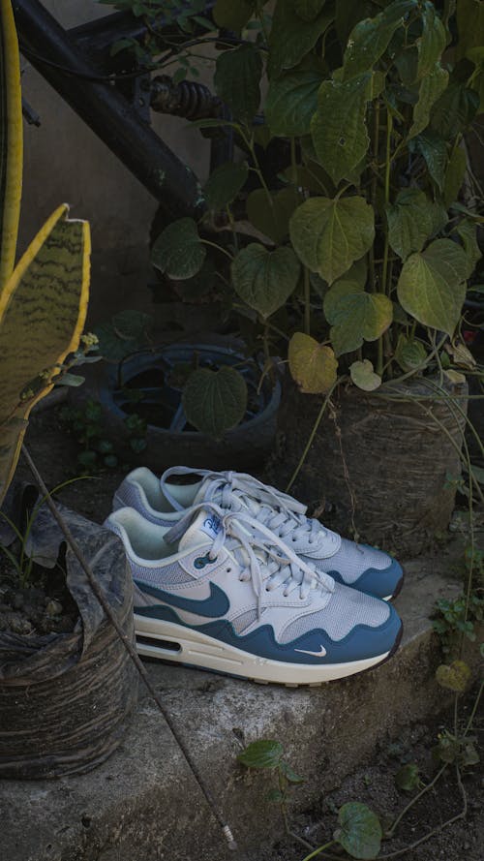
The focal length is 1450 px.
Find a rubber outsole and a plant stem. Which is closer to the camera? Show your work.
Rubber outsole: pixel (237, 659), depth ≈ 132.2 cm
Plant stem: pixel (312, 435), depth ≈ 146.0 cm
Comparison: 132.2 < 146.0
Answer: rubber outsole
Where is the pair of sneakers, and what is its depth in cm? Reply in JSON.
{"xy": [250, 580], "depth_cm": 131.0}
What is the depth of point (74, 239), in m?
0.96
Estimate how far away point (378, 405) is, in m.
1.47
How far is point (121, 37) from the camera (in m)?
1.73
